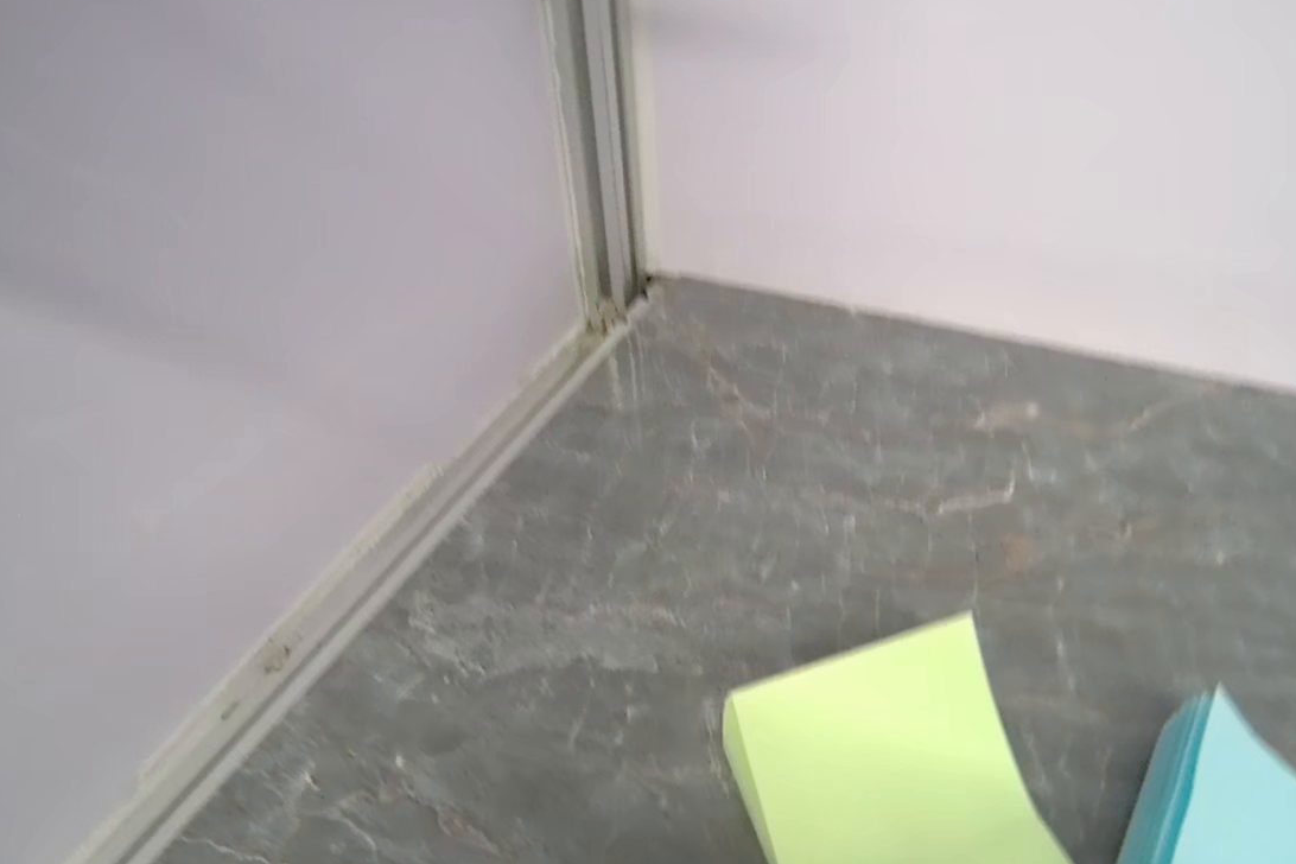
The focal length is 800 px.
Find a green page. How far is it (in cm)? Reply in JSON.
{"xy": [909, 846], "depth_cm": 22.2}
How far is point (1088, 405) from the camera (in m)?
0.390
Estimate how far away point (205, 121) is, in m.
0.277
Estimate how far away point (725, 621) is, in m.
0.297
